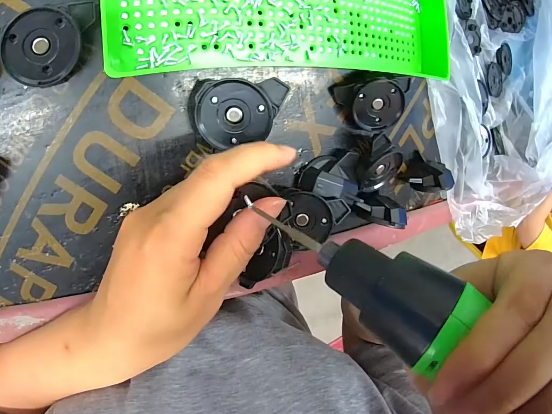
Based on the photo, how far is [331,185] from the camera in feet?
0.747

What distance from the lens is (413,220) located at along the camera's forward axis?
1.029 feet

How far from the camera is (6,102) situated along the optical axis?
12.8cm

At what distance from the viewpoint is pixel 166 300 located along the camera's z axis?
5.35 inches

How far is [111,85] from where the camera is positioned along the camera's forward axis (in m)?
0.156

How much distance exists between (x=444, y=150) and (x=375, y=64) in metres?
0.129

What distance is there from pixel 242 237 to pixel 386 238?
185 millimetres

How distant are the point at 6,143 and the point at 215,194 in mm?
128

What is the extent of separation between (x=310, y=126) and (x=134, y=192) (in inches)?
4.96

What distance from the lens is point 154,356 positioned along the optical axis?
5.84 inches

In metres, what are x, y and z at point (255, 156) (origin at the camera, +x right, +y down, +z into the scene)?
(-0.009, -0.022, 0.145)

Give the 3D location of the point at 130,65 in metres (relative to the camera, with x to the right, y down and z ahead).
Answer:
(-0.072, -0.074, 0.145)

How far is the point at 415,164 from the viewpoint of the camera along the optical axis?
0.918ft

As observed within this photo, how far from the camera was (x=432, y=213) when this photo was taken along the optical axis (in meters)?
0.318

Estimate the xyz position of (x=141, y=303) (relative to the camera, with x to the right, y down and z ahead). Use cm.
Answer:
(-5.9, 4.4, 13.4)

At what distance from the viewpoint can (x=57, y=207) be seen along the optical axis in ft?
0.534
